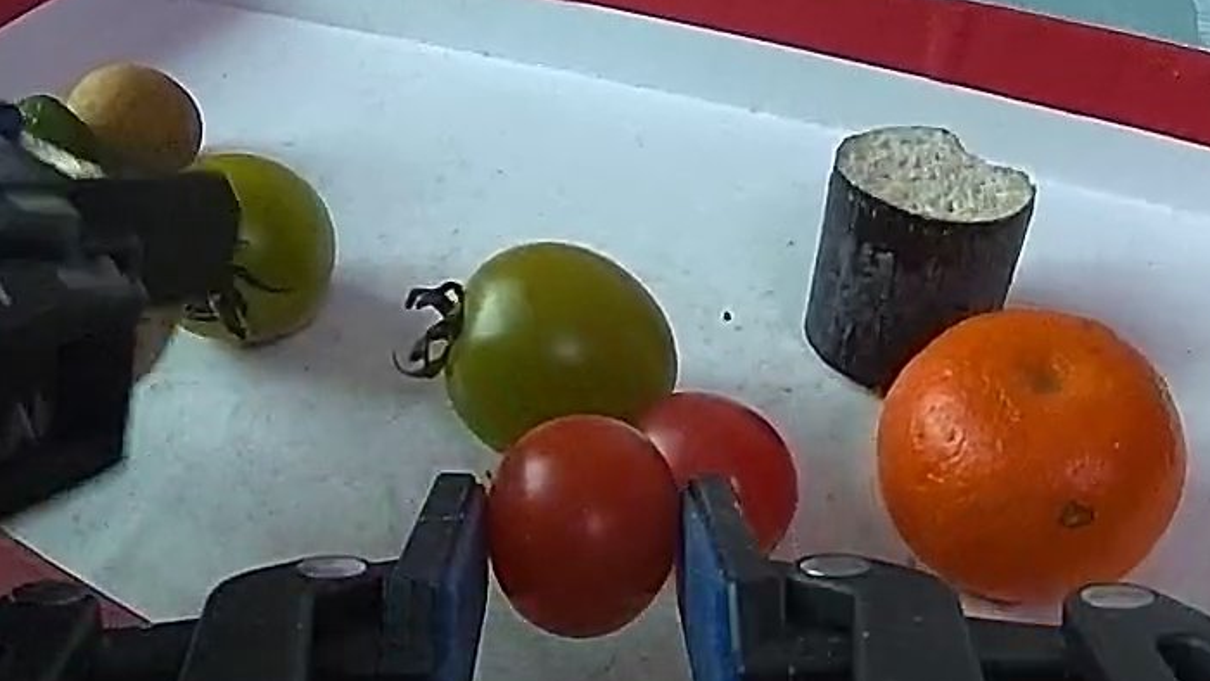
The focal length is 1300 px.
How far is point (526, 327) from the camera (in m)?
0.192
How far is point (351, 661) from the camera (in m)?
0.089
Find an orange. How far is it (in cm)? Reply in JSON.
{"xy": [1029, 438], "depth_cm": 16.3}
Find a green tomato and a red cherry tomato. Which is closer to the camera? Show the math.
Green tomato: pixel (280, 273), depth: about 21.9 cm
Red cherry tomato: pixel (578, 500), depth: about 12.7 cm
Depths: 12.7 < 21.9
Closer: red cherry tomato
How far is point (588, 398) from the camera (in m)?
0.190
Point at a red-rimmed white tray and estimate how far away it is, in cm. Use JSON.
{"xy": [483, 87], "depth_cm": 30.6}
